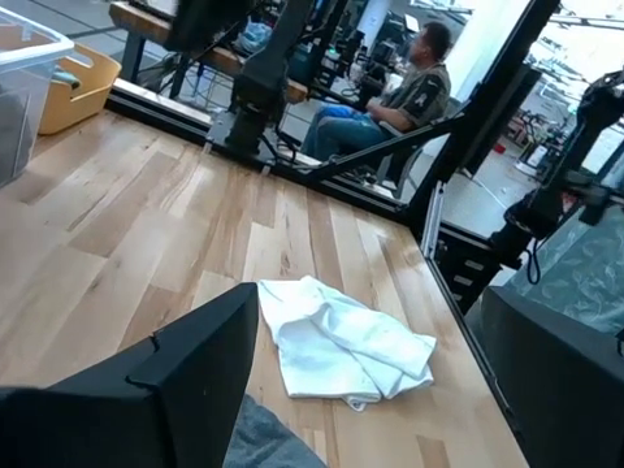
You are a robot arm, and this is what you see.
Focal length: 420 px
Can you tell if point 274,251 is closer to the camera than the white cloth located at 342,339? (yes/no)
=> no
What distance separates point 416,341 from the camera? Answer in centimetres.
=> 44.9 cm
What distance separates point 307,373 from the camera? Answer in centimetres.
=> 39.0 cm
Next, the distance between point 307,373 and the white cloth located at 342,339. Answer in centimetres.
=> 5.3 cm
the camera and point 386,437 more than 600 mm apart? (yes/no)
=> no
